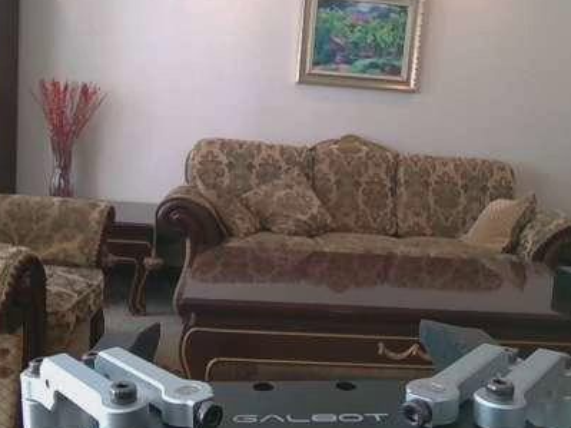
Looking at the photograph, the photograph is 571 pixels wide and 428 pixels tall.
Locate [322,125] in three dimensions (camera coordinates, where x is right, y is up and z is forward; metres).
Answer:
(0.243, 0.591, 3.759)

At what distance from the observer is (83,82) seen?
140.18 inches

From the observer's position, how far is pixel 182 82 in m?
3.627

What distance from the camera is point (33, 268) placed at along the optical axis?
1.453 meters

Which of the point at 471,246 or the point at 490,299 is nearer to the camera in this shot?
the point at 490,299

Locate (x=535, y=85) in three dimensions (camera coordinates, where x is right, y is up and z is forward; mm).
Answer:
(1693, 875, 3859)

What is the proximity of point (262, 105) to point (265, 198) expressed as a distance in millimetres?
754

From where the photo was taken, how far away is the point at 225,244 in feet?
9.352

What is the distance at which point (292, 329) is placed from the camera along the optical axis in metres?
1.744

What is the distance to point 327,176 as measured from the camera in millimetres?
3510

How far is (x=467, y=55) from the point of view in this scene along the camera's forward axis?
3785 millimetres

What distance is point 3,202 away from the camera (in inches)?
88.46

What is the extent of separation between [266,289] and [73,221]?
920 millimetres

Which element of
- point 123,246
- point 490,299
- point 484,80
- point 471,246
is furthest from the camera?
point 484,80

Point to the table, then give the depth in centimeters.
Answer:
[404, 304], 178.1 centimeters

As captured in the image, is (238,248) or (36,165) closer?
(238,248)

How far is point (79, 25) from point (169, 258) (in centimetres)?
159.7

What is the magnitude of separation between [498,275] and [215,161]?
1779 millimetres
